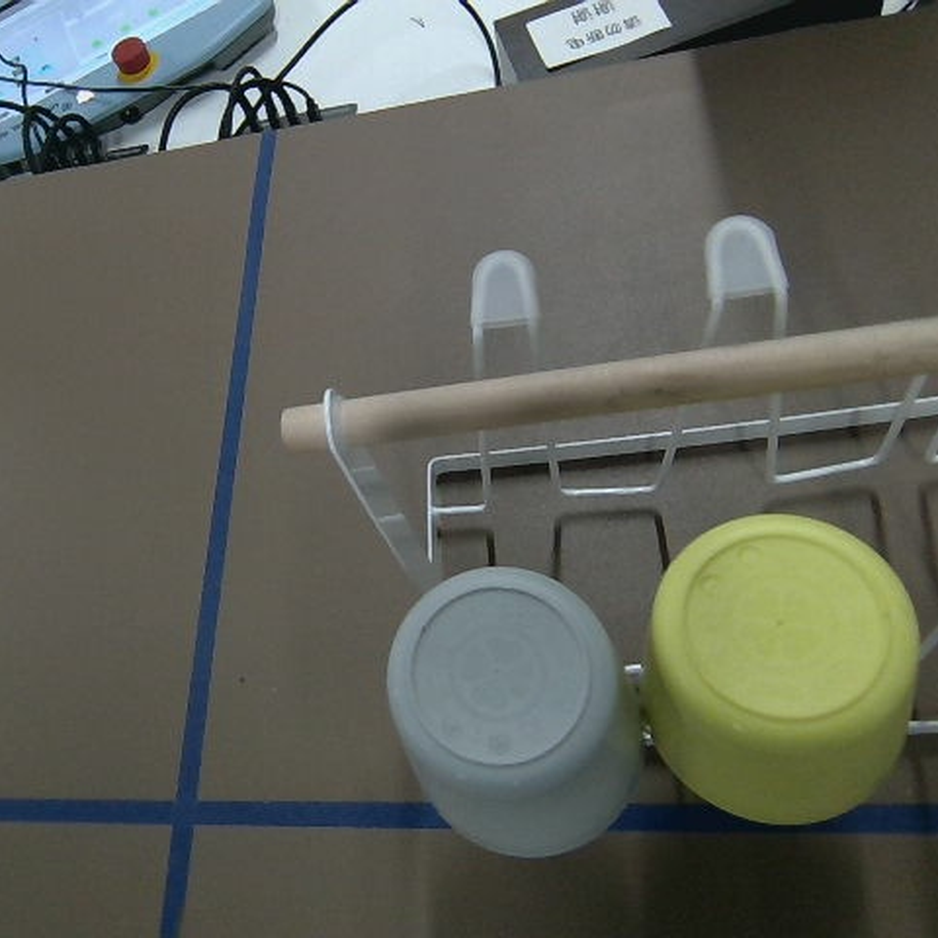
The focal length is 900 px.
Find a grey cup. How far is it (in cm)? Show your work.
Position in the image: (514, 710)
Endpoints: (406, 756), (620, 670)
Size in pixels = √((620 − 406)² + (756 − 670)²) = 231 px
Real size ≈ 5.6 cm
Distance = focal length × real size / size in pixels = 900 × 5.6 / 231 = 21.8 cm
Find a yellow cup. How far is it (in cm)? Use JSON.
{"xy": [782, 671], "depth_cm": 20.3}
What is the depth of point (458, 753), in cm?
21.6
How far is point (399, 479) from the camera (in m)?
0.431
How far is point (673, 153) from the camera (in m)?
0.473
